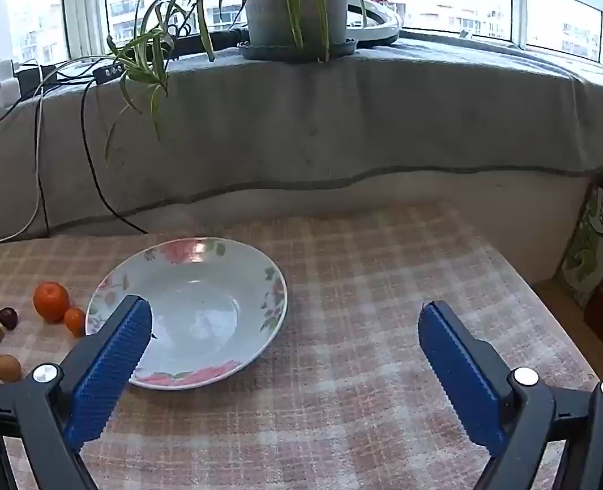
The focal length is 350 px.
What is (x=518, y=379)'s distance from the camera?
6.7cm

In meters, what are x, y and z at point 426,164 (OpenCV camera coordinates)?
(0.168, -0.104, 0.437)

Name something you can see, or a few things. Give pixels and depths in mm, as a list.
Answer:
- plate (274, 290): 298 mm
- grey-covered sill (337, 130): 371 mm
- potted plant (294, 5): 284 mm

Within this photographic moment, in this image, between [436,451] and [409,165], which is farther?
[409,165]

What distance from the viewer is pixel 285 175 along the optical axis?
402 millimetres

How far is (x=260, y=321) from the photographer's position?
10.98 inches

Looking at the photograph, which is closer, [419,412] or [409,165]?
[419,412]

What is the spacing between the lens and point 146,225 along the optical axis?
43.8 centimetres

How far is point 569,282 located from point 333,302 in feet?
2.062

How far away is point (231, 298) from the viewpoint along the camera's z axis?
0.319 m

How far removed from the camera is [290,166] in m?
0.395

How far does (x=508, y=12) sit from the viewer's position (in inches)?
38.57

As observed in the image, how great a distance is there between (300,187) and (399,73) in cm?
18.1

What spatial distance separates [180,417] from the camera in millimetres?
224

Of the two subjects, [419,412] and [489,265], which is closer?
[419,412]

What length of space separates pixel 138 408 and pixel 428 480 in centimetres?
21.2

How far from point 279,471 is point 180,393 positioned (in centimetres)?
9.8

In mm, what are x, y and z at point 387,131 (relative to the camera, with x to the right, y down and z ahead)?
(107, -137, 402)
